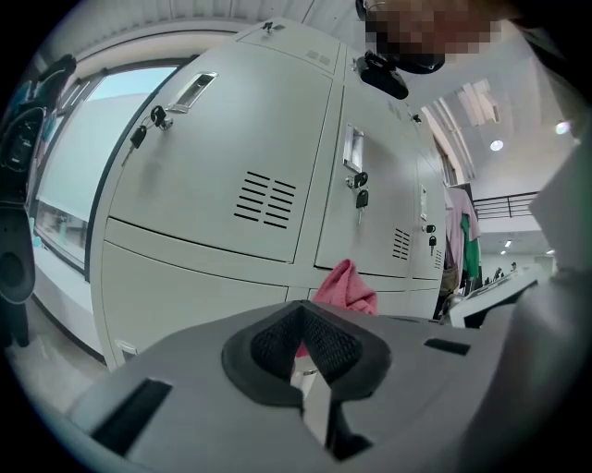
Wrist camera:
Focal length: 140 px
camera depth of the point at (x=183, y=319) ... 12.4 centimetres
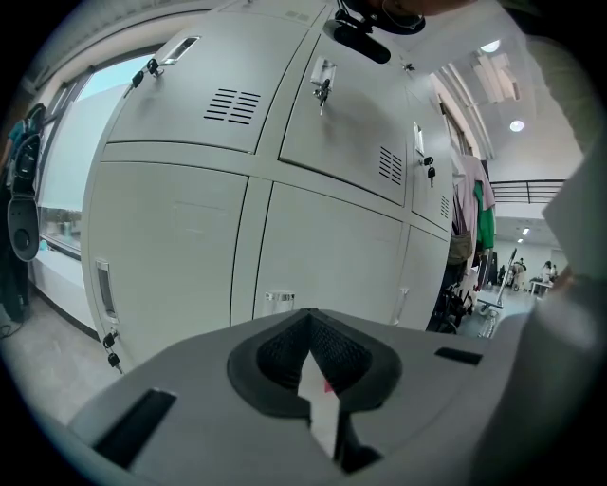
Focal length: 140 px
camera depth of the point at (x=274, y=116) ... 16.1 centimetres
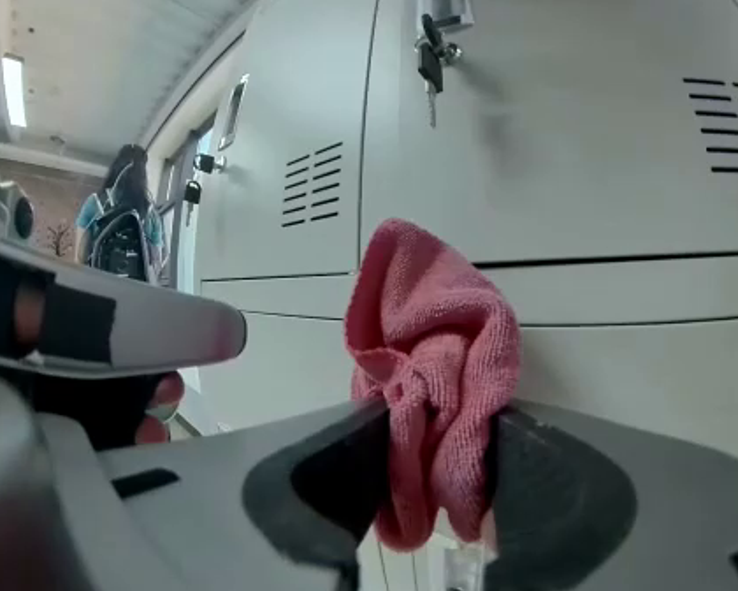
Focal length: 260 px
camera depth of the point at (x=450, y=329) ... 10.0 centimetres
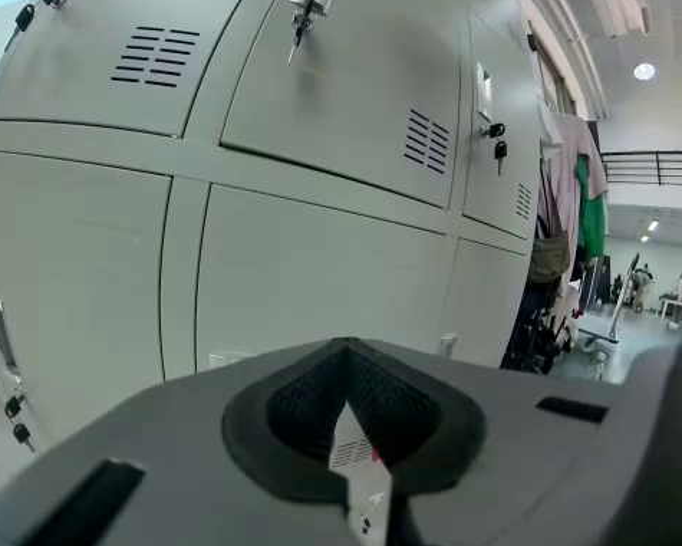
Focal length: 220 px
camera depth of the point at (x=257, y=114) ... 14.0 centimetres
